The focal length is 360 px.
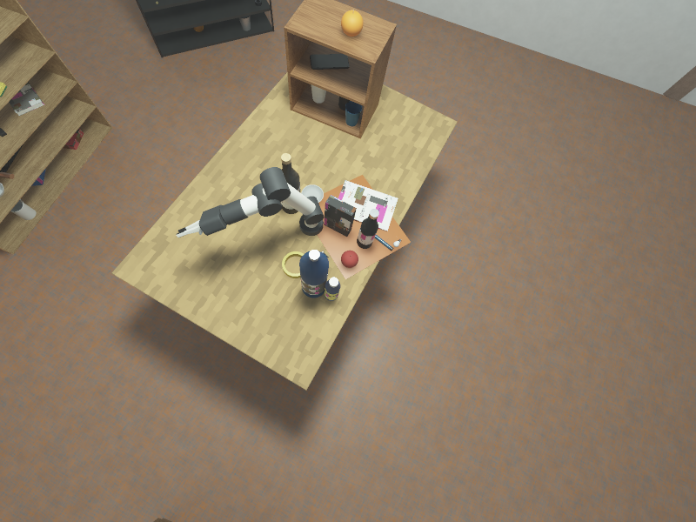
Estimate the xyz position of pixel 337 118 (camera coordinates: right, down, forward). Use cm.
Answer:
(-4.7, -61.2, 152.8)

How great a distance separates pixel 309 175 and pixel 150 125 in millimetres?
1386

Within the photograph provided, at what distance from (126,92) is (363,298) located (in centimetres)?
198.3

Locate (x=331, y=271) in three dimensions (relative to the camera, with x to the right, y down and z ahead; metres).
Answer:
(-0.062, 0.037, 1.297)

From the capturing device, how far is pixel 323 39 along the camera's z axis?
1185 millimetres

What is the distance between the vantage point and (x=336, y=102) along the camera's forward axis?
1559 mm

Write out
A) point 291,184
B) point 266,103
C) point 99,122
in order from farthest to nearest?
point 99,122 → point 266,103 → point 291,184

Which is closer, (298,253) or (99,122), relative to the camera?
(298,253)

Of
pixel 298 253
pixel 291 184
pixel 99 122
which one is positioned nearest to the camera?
pixel 291 184

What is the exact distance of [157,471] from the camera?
156.6cm

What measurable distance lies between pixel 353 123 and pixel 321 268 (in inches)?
30.56

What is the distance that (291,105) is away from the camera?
4.939ft

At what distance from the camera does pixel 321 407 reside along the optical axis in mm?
1720

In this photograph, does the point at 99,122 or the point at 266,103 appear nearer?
the point at 266,103

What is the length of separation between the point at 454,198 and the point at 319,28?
1320 mm

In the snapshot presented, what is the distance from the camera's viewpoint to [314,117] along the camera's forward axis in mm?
1520

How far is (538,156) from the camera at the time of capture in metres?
2.386

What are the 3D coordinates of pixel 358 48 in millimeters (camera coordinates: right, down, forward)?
(33, -711, 1186)

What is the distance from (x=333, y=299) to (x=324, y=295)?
34 millimetres

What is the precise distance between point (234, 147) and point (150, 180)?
36.14 inches

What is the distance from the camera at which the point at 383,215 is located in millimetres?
1384

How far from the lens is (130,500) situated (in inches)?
59.90
